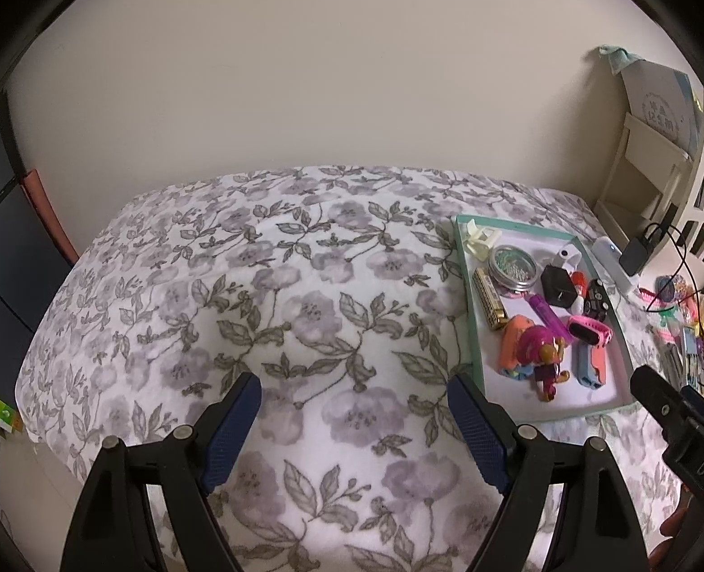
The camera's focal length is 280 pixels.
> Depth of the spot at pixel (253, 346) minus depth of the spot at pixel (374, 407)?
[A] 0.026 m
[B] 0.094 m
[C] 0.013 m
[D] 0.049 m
[D] 0.049 m
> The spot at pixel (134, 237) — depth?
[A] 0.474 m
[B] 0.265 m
[A] 0.474 m
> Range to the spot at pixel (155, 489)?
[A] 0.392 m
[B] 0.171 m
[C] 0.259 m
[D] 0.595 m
[B] 0.171 m
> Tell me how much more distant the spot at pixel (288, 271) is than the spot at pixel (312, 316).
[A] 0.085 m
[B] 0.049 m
[B] 0.049 m
